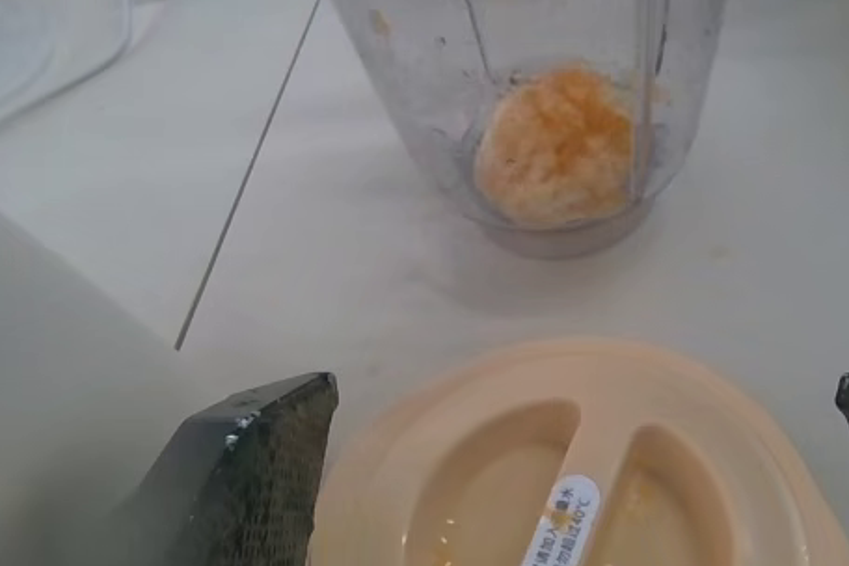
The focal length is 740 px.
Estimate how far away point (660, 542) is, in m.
0.180
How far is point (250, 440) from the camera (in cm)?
7.2
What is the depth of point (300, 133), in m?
0.331
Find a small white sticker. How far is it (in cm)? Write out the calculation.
Location: (557, 553)
Edges: (533, 543), (580, 561)
Size in the image = √((580 − 533)² + (561 − 543)²) = 50 px
True size ≈ 1.2 cm
Depth = focal length × true size ÷ size in the image = 740 × 1.2 ÷ 50 = 17.8 cm
